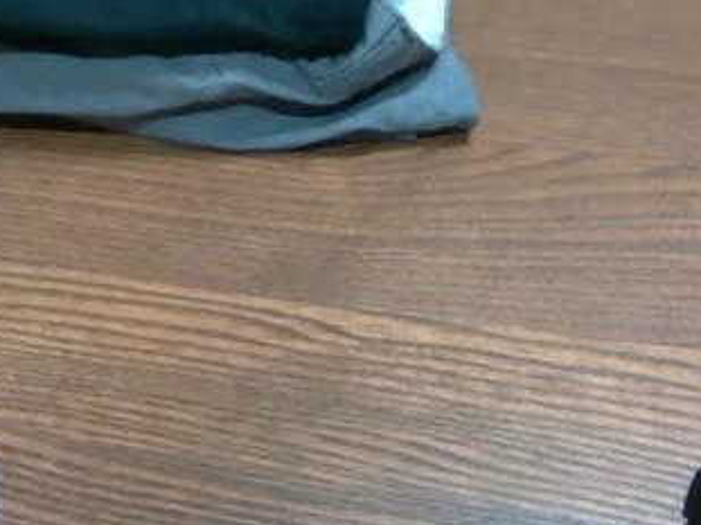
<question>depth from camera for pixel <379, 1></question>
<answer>The camera sees pixel <379, 1> at a depth of 30.9 cm.</answer>
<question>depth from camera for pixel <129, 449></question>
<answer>The camera sees pixel <129, 449> at a depth of 23.7 cm.</answer>
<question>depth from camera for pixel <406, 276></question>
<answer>The camera sees pixel <406, 276> at a depth of 29.4 cm.</answer>
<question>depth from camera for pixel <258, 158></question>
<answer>The camera sees pixel <258, 158> at a depth of 34.8 cm.</answer>
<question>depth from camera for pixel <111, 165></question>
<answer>The camera sees pixel <111, 165> at a depth of 34.1 cm.</answer>
